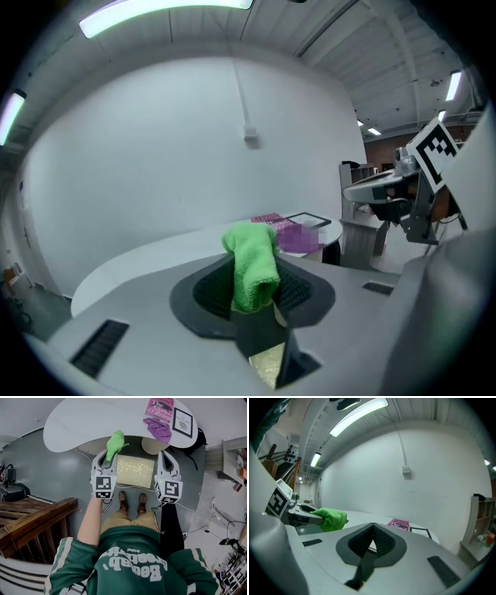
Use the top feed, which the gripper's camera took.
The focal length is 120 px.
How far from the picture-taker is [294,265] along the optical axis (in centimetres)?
8.0

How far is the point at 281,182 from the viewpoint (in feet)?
2.772

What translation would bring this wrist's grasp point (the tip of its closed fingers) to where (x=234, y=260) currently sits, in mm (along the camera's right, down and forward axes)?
(-21, 5, -11)

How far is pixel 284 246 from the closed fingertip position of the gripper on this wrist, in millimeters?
270

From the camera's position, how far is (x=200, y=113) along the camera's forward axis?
0.639m

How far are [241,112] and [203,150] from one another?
39.6cm

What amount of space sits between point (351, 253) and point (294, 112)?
162.8 cm

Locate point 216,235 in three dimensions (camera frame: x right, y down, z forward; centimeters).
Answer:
(-16.3, 19.9, 56.0)

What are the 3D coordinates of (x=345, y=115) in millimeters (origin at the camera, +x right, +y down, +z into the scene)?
(1374, -1158, 1162)

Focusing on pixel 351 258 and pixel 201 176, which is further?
pixel 351 258

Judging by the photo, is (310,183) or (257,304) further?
(310,183)

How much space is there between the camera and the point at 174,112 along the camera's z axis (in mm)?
583

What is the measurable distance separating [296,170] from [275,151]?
0.765ft

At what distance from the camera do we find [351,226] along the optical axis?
1036mm

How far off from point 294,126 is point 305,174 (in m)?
0.423

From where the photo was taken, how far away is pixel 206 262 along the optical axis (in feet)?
0.288

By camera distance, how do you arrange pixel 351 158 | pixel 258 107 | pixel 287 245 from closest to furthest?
pixel 287 245 < pixel 258 107 < pixel 351 158

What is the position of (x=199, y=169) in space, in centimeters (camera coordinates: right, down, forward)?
(-29.9, -17.1, 66.6)

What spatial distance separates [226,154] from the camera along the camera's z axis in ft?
2.337

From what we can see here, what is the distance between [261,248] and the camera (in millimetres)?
97

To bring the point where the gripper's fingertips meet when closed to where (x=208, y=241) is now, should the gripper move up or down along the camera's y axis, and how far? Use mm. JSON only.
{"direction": "down", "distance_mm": 157}

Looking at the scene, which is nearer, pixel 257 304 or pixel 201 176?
pixel 257 304

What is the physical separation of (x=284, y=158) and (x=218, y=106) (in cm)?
60.5

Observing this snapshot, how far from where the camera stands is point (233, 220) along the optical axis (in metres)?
0.748

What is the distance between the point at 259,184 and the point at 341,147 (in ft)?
3.885

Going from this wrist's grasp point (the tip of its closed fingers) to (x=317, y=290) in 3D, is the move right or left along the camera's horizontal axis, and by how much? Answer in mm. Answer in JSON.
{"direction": "right", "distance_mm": 29}

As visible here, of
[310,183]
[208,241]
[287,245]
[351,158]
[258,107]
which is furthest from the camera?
[351,158]
